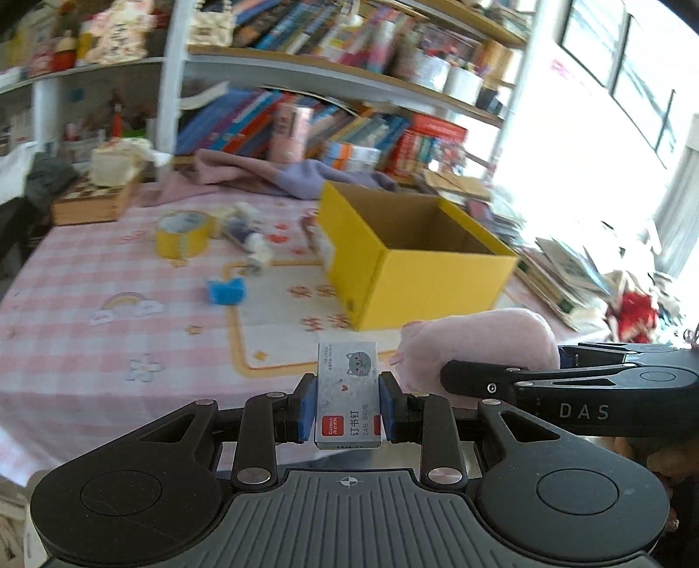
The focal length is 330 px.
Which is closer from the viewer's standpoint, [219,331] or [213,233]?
[219,331]

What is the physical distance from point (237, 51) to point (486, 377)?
0.784 metres

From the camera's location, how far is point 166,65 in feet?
1.557

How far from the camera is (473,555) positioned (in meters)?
0.038

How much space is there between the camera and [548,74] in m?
1.026

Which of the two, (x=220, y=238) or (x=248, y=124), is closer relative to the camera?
(x=220, y=238)

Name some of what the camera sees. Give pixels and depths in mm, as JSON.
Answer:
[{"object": "blue clip", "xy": [225, 291], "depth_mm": 369}, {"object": "tape", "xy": [184, 234], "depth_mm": 411}, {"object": "checked cloth", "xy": [88, 271], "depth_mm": 355}, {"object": "tube", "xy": [245, 238], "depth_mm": 473}, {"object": "staple box", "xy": [348, 393], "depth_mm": 138}]

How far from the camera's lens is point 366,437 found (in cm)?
12.3

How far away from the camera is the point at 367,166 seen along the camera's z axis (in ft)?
2.761

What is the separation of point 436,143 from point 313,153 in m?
0.368

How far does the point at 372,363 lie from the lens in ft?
0.489

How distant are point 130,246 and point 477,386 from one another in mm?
512

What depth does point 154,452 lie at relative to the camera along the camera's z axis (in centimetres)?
6.0

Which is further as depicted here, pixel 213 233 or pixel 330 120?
pixel 330 120

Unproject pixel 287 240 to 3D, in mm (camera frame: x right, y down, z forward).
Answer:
(-109, -104, 541)

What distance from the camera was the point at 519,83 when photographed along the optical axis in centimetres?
73.8

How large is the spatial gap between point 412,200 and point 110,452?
1.870 feet

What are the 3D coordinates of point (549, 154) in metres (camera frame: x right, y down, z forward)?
(1.014, -0.754, 1.325)
